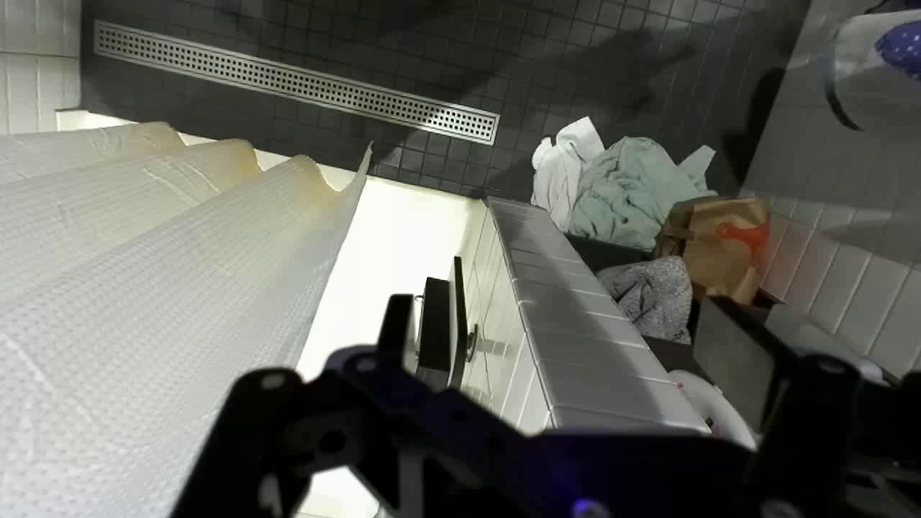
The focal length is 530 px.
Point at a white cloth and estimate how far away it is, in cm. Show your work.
Pixel: (561, 160)
Edges: (533, 155), (580, 176)
Apparent size = √((580 − 533)² + (176 − 155)²) = 51 px
Actual size ≈ 12.2 cm
Depth = focal length × actual size / apparent size = 530 × 12.2 / 51 = 126.8 cm
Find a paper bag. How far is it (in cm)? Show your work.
Pixel: (714, 229)
Edges: (656, 238), (763, 252)
Apparent size = √((763 − 656)² + (252 − 238)²) = 108 px
Actual size ≈ 22.1 cm
Depth = focal length × actual size / apparent size = 530 × 22.1 / 108 = 108.5 cm
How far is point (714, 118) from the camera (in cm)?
124.3
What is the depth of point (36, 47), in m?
1.10
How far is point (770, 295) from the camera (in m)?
1.08
